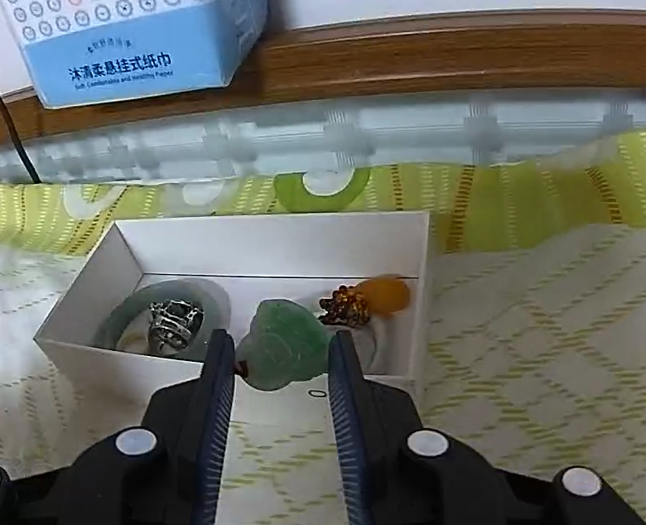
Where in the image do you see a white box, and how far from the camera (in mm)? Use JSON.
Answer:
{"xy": [284, 251], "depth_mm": 272}

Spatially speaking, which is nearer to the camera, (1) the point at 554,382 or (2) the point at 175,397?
(2) the point at 175,397

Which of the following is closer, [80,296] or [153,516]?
[153,516]

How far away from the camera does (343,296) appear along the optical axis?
23.9 cm

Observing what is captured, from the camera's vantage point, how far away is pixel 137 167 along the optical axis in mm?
390

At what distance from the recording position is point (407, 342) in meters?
0.24

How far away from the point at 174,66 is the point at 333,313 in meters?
0.16

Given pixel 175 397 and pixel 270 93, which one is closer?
pixel 175 397

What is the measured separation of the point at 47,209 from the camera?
0.38 meters

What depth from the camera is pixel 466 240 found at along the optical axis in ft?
0.91

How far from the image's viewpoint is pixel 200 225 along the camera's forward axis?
0.896 ft

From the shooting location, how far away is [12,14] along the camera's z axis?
0.815 feet

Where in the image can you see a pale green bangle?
[125,314]

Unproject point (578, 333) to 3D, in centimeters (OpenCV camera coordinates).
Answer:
(12.1, 3.5, 21.7)

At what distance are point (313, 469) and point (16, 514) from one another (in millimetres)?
152

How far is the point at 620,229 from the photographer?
240mm

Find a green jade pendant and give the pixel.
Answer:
[284, 334]

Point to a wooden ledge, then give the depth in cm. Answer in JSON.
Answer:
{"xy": [450, 57], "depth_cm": 26.4}

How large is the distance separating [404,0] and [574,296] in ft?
0.65

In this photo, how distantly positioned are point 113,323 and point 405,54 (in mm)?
229

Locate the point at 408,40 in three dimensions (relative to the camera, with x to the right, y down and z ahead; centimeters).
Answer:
(5.0, -12.3, 26.5)
